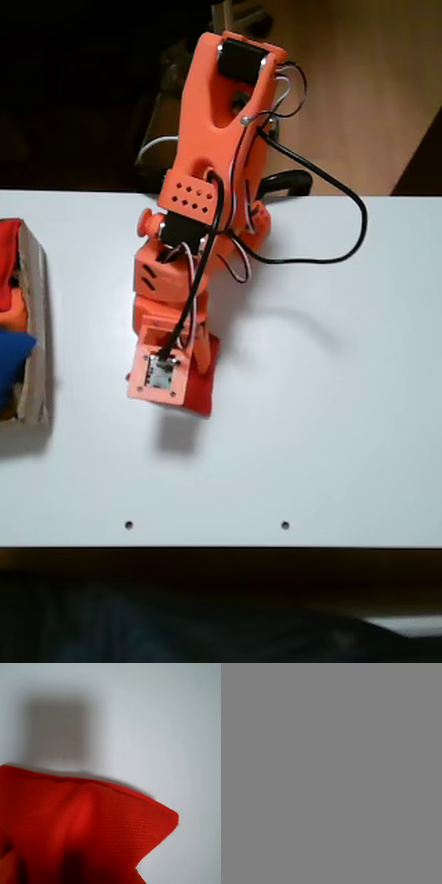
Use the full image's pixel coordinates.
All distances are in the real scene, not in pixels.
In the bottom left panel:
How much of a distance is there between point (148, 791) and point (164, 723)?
65mm

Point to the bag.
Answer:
(83, 833)

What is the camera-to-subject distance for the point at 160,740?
0.157 metres

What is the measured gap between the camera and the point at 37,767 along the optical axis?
0.440 feet

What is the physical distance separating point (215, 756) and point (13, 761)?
0.191 meters

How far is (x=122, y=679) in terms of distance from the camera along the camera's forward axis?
146 millimetres

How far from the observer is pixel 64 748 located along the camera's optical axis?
0.138m

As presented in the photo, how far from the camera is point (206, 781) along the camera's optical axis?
0.552 feet

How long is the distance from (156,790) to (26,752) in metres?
0.122

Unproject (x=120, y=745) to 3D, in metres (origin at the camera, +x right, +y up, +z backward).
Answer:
(0.009, 0.026, -0.149)

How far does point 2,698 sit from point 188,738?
17.0cm

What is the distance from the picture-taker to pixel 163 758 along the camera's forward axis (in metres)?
0.158

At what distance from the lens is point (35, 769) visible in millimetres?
134

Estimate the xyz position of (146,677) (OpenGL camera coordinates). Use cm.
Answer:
(3.3, 8.7, -15.0)

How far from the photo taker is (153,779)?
15.6 cm
